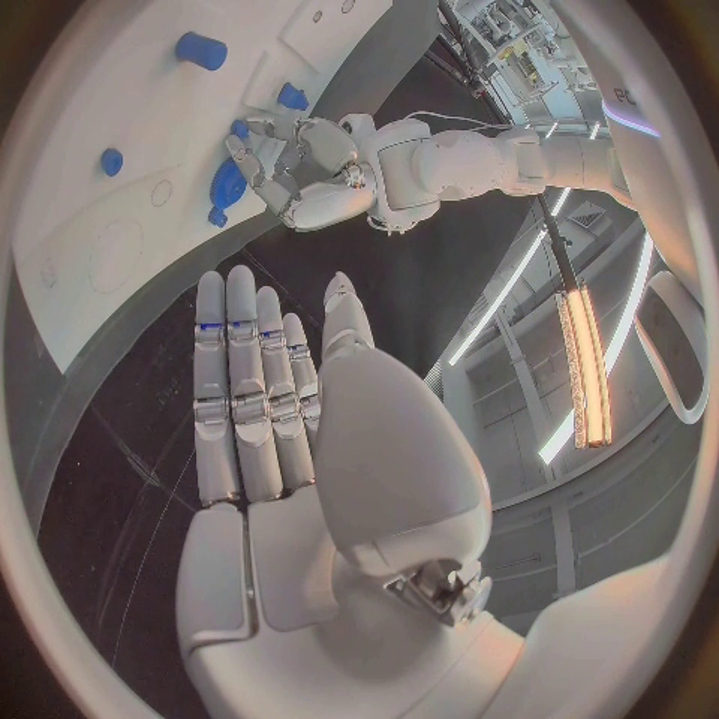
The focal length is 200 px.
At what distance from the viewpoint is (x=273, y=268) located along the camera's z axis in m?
1.013

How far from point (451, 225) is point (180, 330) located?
135.4 centimetres

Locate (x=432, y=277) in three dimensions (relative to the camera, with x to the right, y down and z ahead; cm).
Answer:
(45.1, -36.7, 106.4)

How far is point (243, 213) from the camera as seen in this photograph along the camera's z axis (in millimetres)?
292

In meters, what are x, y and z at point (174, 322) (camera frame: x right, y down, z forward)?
(-0.689, -0.111, 0.598)

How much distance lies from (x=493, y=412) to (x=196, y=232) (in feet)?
9.643

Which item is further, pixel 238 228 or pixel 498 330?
pixel 498 330

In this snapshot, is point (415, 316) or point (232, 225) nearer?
point (232, 225)

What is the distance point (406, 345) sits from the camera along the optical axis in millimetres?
1228

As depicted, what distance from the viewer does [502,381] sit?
7.354 feet

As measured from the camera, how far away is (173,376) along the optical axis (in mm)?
561

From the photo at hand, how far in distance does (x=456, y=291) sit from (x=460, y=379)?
153.1 centimetres

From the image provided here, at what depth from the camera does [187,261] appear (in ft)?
0.729

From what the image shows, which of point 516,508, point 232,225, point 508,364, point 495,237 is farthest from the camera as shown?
point 508,364

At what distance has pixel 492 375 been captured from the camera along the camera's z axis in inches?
95.05

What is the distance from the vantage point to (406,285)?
106.7cm

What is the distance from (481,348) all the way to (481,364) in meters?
0.195
